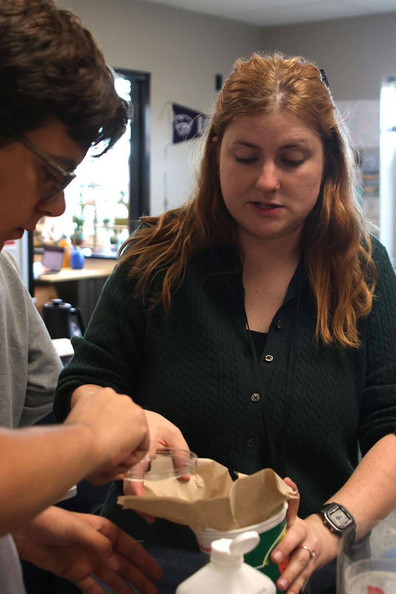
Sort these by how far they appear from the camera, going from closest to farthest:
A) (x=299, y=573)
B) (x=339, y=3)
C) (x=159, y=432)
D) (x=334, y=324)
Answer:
(x=299, y=573)
(x=159, y=432)
(x=334, y=324)
(x=339, y=3)

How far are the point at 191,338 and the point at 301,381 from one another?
213mm

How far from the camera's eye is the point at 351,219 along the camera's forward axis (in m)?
1.50

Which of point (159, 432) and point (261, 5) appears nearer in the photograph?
point (159, 432)

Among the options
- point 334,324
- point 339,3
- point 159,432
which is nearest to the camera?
point 159,432

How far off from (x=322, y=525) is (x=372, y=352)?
0.38 metres

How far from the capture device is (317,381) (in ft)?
4.43

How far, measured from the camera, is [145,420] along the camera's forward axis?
0.84 m

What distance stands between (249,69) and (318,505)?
2.62 ft

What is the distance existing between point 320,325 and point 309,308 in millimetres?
59

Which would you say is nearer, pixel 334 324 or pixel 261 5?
pixel 334 324

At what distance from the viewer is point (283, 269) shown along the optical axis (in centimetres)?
149

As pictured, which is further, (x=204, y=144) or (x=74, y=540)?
(x=204, y=144)

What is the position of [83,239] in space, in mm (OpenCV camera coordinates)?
(-955, -475, 6348)

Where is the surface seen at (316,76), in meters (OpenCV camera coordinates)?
(0.23, -0.42, 1.47)

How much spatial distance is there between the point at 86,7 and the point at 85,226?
1.82 metres

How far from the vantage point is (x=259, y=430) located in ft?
4.33

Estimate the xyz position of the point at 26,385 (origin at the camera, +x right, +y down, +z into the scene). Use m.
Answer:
(-0.45, 0.23, 2.03)

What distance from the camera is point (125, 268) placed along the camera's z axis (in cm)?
150

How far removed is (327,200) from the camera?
4.92 feet

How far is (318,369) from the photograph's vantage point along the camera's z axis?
1.36 meters

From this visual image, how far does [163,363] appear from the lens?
140cm

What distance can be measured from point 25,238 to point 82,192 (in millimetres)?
1327
